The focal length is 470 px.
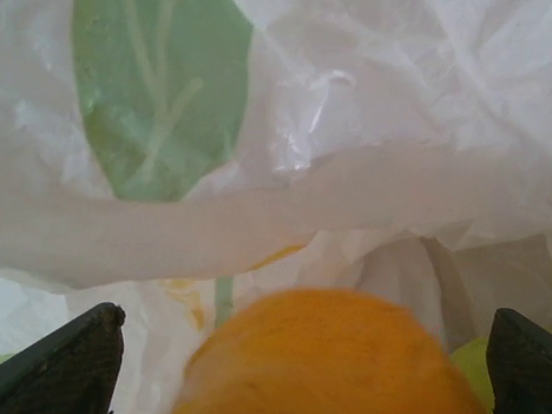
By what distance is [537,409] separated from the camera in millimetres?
84

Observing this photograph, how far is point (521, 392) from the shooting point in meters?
0.087

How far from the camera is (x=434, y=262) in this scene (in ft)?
0.526

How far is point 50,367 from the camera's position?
0.259 ft

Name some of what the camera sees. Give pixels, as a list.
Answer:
- orange (322, 382)
